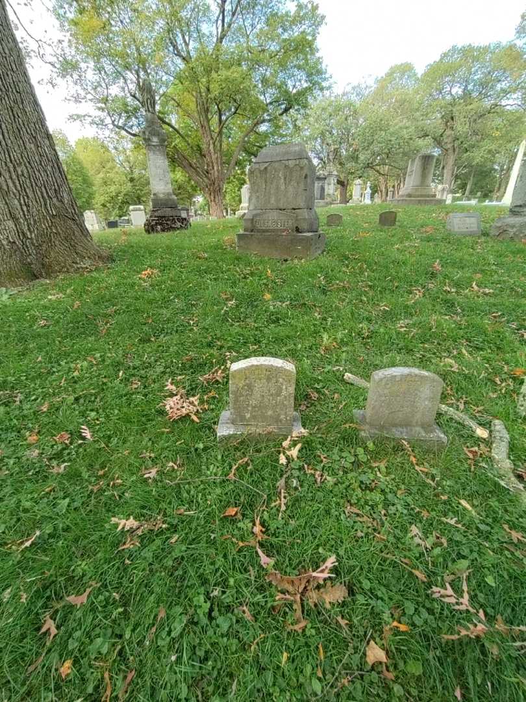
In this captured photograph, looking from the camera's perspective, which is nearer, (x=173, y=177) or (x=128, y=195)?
(x=173, y=177)

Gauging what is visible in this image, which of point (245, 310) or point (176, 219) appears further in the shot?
point (176, 219)

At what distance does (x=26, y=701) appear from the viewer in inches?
47.2

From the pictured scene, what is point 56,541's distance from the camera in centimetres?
171

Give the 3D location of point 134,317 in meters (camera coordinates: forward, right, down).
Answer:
(3.93, -1.69, -0.44)

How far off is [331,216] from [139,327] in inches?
317

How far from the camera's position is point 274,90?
15.3 m

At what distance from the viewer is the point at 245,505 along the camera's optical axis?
1903mm

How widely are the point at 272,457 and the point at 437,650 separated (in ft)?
4.10

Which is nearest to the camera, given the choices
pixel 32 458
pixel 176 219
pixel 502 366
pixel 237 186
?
pixel 32 458

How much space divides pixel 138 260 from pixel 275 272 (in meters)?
2.76

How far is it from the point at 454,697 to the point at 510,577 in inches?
25.5

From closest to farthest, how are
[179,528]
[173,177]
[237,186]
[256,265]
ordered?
[179,528], [256,265], [173,177], [237,186]

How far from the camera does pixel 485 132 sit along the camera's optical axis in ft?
84.7

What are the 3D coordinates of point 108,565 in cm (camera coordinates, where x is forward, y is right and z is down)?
(159, -82, 114)

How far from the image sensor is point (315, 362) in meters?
3.19

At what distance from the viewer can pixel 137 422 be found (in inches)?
99.4

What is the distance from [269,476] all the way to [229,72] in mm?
16088

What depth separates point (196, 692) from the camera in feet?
4.02

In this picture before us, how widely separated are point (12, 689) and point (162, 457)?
1.20m

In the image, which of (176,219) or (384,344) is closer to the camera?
(384,344)

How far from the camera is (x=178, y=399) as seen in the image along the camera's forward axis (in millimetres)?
2715

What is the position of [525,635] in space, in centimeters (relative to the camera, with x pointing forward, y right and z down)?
(135, 118, 128)
